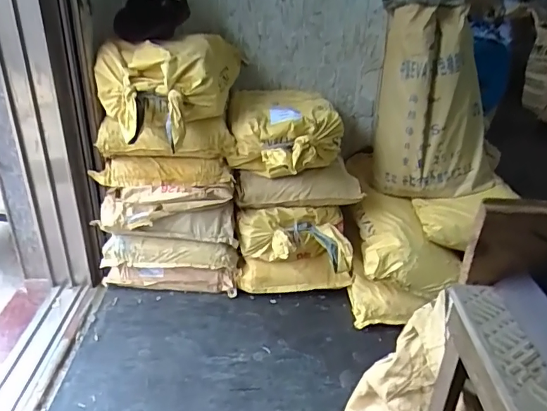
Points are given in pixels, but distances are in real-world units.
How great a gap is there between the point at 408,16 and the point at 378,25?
0.767ft

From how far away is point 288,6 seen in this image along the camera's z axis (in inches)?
67.43

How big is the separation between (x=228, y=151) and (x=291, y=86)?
537mm

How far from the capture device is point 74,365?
4.804ft

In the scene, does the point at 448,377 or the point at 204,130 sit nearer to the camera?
the point at 448,377

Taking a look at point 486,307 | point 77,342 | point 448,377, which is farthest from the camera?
point 77,342

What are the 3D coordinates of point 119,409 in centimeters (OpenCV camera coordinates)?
(-43.4, 57.4, 133.7)

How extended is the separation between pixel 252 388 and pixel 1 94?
1219 mm

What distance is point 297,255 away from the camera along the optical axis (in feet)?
5.639

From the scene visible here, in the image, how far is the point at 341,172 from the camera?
5.424ft

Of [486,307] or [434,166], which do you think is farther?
[434,166]

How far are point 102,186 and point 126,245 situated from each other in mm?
221

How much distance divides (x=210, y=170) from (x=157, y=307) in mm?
546

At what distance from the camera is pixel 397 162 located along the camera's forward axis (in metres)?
1.746

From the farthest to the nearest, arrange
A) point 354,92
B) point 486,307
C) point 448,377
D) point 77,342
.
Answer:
point 354,92 > point 77,342 > point 448,377 > point 486,307

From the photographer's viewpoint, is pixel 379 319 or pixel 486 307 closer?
pixel 486 307

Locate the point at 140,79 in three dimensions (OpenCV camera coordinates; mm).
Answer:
(-414, -391, 1475)

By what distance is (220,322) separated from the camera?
65.80 inches

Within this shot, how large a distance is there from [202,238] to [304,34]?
2.810ft

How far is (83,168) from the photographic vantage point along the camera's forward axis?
162.4 cm

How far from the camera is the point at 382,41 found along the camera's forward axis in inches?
72.05

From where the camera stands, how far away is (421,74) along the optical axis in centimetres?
160.0

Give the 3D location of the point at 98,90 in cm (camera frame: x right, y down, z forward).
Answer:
(-57.4, -37.7, 155.5)
